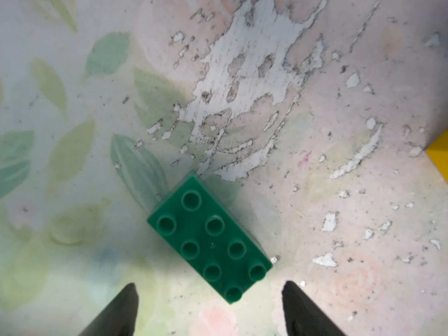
**Question:** Shift needed to aim at the green brick seen at 209,244, excluding any forward motion?
**Answer:** left by 0.1 cm, up by 1.7 cm

**Question:** Along the gripper's pointing direction, how far is the fingertip plane from the green brick seen at 209,244?
**Answer:** 0.7 cm

